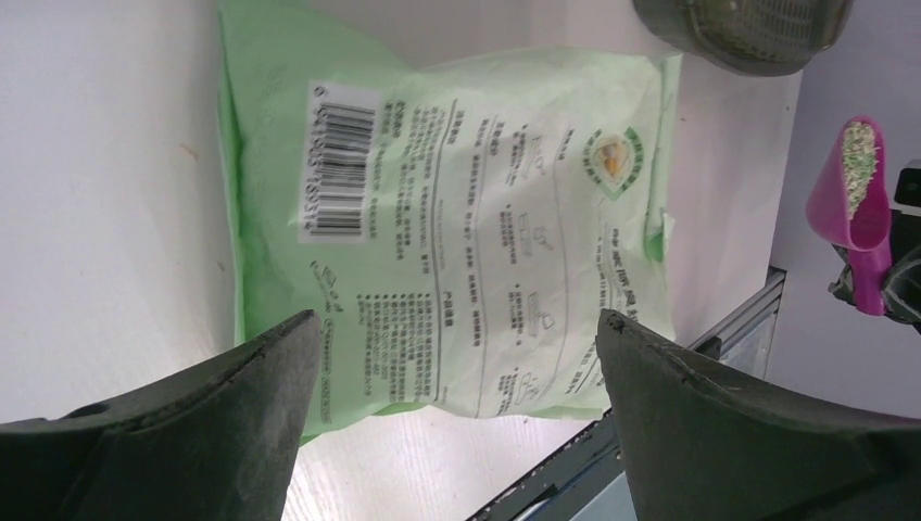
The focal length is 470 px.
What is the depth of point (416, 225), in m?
0.238
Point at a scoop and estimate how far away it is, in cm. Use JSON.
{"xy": [858, 233], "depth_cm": 37.3}
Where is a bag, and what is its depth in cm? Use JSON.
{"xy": [445, 189], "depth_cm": 24.1}
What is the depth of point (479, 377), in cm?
24.7
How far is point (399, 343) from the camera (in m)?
0.229
